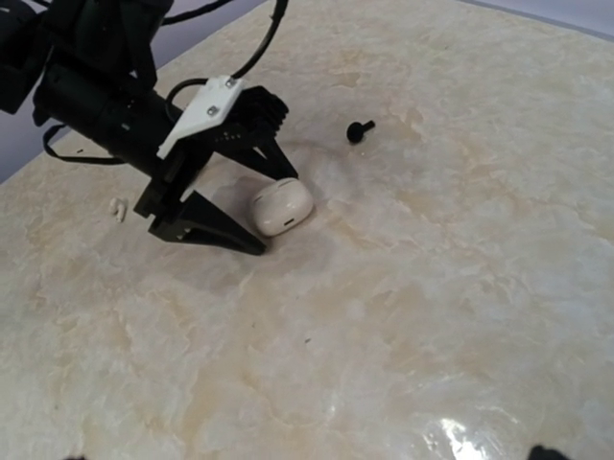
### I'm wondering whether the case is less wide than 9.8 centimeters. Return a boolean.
True

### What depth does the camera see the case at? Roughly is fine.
38 centimeters.

